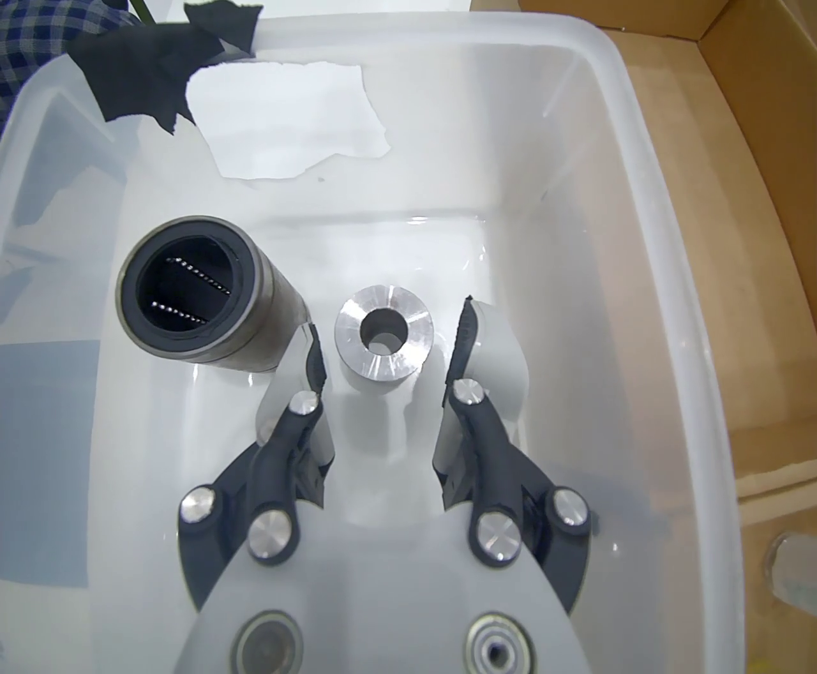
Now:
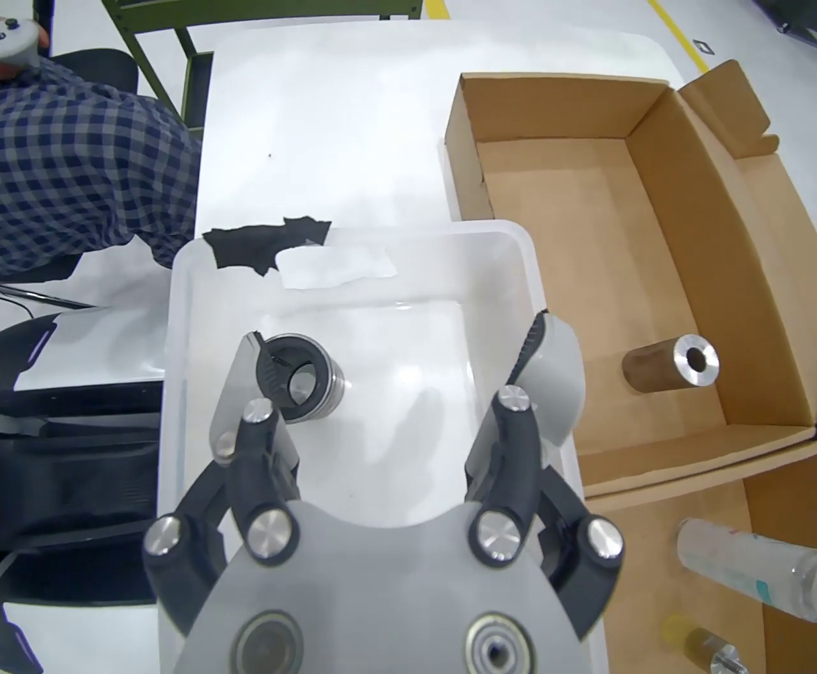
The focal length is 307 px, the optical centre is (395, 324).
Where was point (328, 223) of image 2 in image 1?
[257, 10]
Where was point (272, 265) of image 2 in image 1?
[181, 111]
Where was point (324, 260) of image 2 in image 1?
[265, 102]
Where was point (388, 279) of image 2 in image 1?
[376, 165]
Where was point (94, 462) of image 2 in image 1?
hidden
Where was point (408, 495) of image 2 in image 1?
[398, 490]
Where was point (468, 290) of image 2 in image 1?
[496, 200]
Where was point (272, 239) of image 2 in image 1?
[168, 45]
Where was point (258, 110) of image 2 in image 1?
out of view
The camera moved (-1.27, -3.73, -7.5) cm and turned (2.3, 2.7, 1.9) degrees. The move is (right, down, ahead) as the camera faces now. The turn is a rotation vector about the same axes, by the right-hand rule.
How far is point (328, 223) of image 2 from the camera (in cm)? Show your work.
Match in image 1: (257, 10)
Lens distortion: too large to triangulate
Estimated depth ≈ 16.3 cm
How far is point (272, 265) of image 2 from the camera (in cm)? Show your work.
Match in image 1: (181, 111)
Lens distortion: too large to triangulate
Estimated depth ≈ 18.6 cm
